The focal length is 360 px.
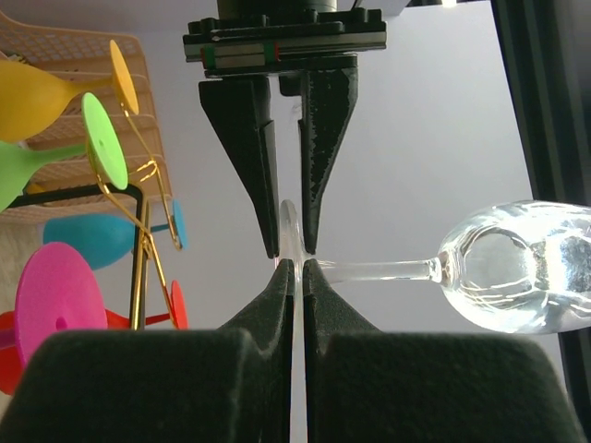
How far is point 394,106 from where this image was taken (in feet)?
3.095

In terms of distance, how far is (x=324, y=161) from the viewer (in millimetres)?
162

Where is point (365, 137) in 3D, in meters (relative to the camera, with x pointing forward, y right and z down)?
(0.921, 0.161, -0.227)

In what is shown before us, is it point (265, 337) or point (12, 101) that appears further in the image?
point (12, 101)

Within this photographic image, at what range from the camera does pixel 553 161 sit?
4.481 feet

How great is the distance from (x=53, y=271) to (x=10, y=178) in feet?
0.500

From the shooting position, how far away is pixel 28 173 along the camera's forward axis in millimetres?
267

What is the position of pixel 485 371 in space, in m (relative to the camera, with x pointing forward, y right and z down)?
(0.032, 0.016, 0.013)

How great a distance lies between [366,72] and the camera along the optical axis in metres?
0.928

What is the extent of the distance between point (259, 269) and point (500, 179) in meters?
0.719

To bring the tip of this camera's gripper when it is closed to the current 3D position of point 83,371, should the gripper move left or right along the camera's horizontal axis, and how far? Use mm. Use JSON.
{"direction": "left", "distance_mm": 19}

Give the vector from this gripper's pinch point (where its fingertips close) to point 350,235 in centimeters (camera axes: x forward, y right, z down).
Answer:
(75.2, 12.2, 0.8)

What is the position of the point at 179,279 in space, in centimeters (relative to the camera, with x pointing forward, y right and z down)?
(80.3, -27.1, 11.7)

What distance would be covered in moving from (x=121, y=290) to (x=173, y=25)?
1.949ft

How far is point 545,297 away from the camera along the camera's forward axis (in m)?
0.161

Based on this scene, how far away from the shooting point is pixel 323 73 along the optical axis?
0.496ft

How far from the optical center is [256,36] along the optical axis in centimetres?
14.6

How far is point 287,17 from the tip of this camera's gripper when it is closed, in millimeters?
105

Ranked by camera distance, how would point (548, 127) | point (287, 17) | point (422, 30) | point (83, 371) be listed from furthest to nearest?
point (548, 127) > point (422, 30) > point (287, 17) > point (83, 371)

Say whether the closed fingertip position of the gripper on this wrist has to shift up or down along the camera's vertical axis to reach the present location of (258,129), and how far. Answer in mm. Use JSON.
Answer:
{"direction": "up", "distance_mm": 57}

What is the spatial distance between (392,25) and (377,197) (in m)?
0.464

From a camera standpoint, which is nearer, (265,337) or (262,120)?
(265,337)

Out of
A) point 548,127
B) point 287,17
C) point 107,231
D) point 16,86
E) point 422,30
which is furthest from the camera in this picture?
point 548,127

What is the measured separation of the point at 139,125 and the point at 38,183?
228mm

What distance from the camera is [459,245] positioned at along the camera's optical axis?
0.177 m

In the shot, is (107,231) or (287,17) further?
(107,231)

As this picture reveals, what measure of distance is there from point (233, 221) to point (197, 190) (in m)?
0.105
